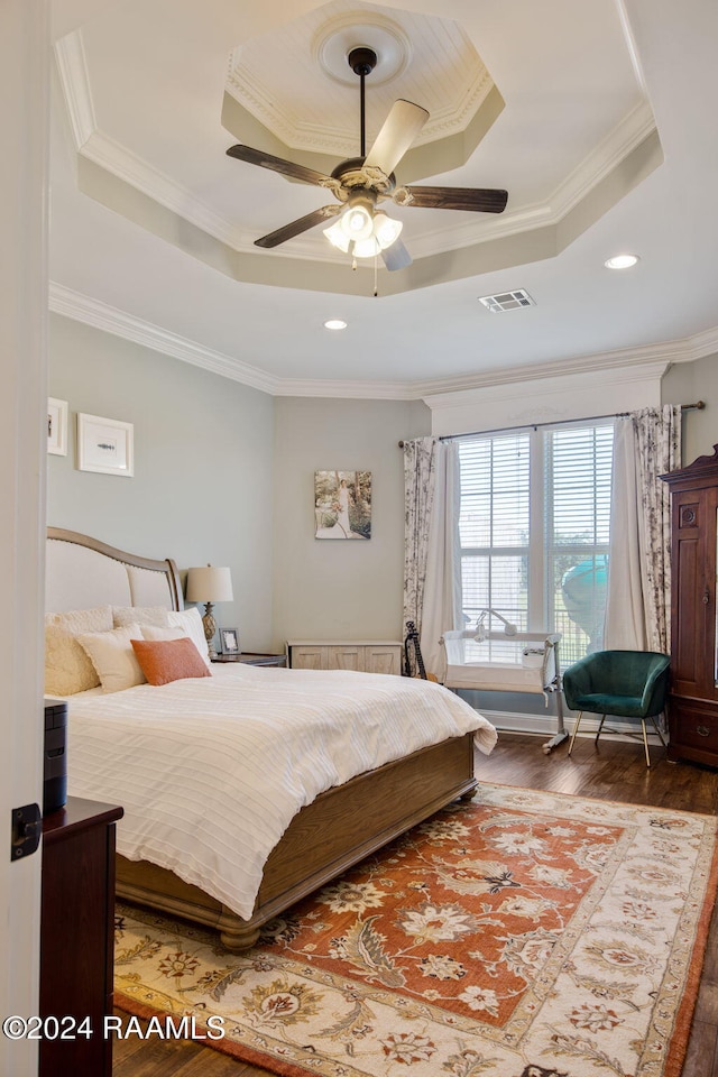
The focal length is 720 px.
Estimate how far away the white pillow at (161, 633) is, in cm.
377.7
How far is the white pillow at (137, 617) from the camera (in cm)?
398.5
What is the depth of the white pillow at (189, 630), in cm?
428.5
